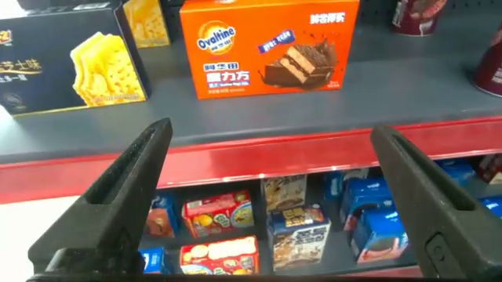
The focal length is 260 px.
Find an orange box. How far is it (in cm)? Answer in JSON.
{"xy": [269, 46], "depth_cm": 25.8}
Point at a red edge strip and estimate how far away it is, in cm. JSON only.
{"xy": [249, 159], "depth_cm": 25.2}
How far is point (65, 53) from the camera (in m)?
0.249
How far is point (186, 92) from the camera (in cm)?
30.4
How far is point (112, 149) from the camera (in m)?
0.233
